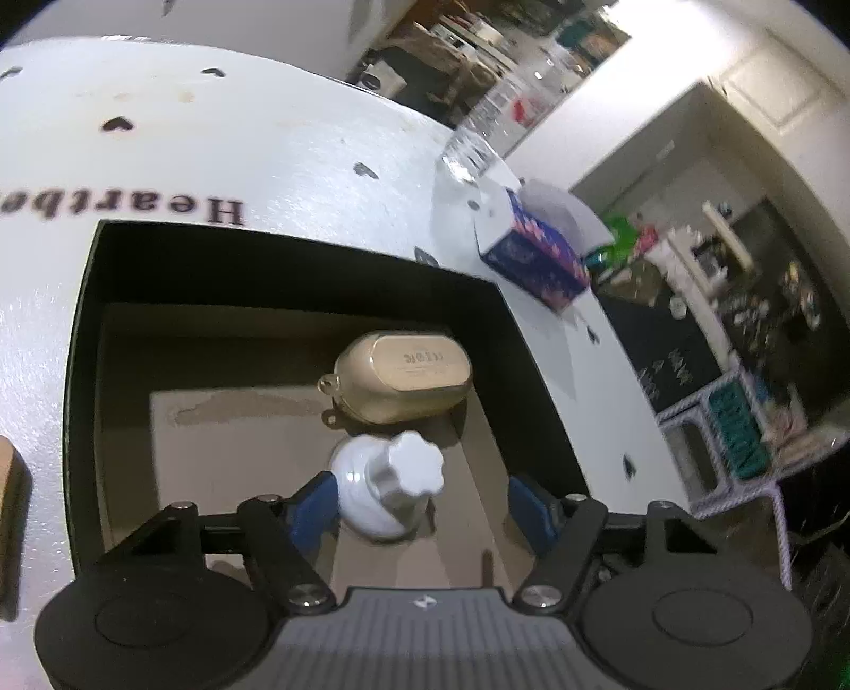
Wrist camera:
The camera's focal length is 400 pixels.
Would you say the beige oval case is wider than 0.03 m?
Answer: yes
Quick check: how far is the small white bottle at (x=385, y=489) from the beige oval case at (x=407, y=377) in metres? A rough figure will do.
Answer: 0.05 m
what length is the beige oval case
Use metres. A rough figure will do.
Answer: 0.07 m
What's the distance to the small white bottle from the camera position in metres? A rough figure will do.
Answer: 0.14 m
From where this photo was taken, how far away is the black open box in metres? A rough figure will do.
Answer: 0.19 m
